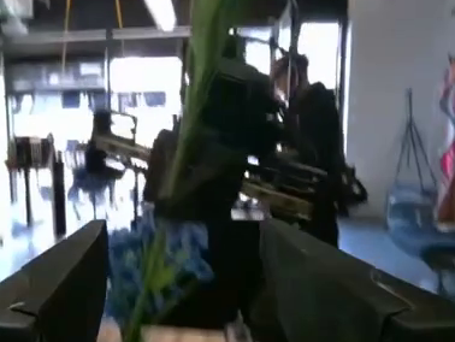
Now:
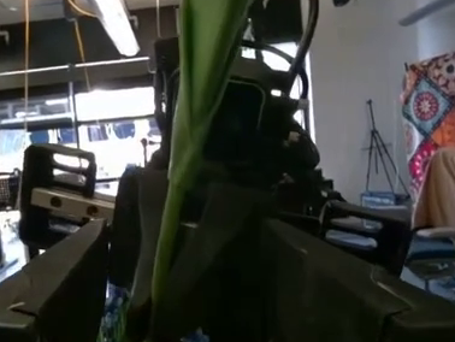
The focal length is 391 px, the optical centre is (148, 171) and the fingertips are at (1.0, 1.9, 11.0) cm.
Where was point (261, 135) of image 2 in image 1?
[247, 115]
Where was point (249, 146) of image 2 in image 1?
[235, 122]
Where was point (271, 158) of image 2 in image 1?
[250, 131]
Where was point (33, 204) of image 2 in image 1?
[96, 147]
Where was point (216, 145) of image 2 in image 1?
[213, 119]
